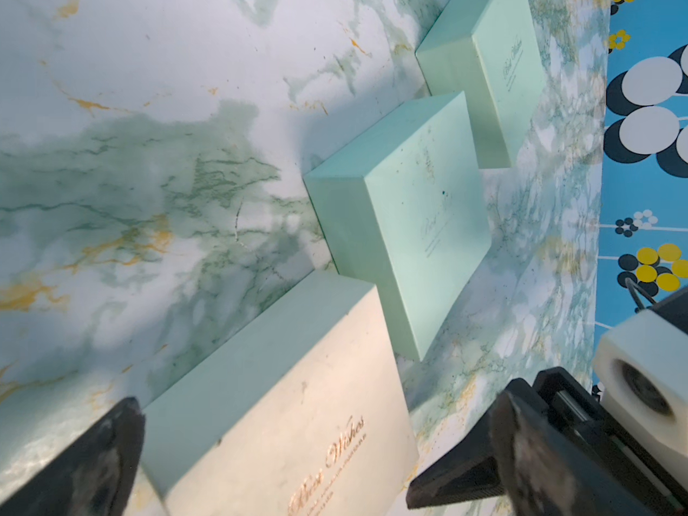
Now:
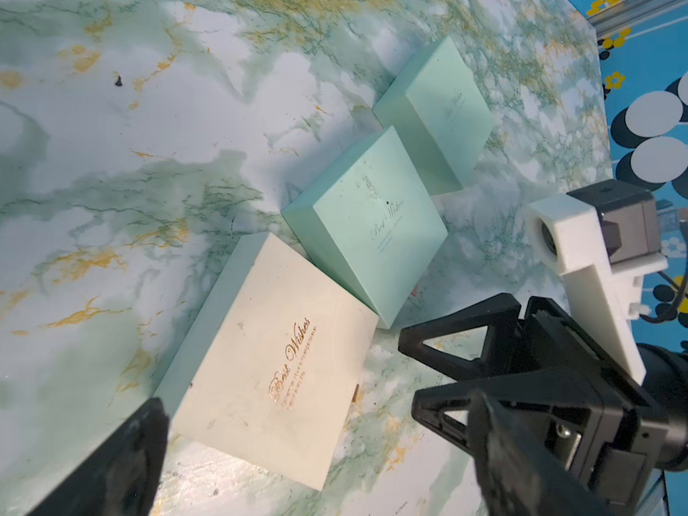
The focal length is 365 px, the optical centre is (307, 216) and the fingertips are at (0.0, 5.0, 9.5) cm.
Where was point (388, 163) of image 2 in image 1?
[451, 136]
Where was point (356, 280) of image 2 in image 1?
[398, 295]
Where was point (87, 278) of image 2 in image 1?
out of view
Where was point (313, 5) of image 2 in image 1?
out of view
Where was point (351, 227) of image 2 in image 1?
[401, 219]
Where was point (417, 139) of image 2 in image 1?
[469, 99]
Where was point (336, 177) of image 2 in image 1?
[388, 149]
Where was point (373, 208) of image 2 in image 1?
[428, 196]
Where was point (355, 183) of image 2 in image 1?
[415, 158]
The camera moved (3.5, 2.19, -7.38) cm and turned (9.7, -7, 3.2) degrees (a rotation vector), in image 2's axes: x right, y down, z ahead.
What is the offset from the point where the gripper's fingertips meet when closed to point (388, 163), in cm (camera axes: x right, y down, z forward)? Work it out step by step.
Same point in image 1: (451, 136)
Lens distortion: small
Corrected for the turn = (451, 136) rotated by (-9.7, 7, -3.2) degrees = (498, 187)
Shift in x = 498 - 388 = 110 px
Pixels from centre = 498 - 307 = 191 px
Depth = (focal length × move right - pixels from centre × move ahead) / shift = (365 × 3.5 - 191 × (-7.38)) / 110 = (1277.5 - (-1409.58)) / 110 = 2687.08 / 110 = 24.4 cm
Right of the camera ≈ 5.5 cm
Down from the camera ≈ -3.4 cm
Offset = (right, down, depth) - fingertips = (5.5, -3.4, 24.4) - (0.0, 5.0, 9.5) = (5.5, -8.4, 14.9) cm
Between the fingers? no
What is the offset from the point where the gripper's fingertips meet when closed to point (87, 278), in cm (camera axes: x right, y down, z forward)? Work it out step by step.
Same point in image 1: out of view, so can't triangulate
Depth ≈ 17.1 cm
Right of the camera ≈ -10.3 cm
Down from the camera ≈ 2.7 cm
Offset = (right, down, depth) - fingertips = (-10.3, 2.7, 17.1) - (0.0, 5.0, 9.5) = (-10.3, -2.3, 7.6) cm
Between the fingers? no
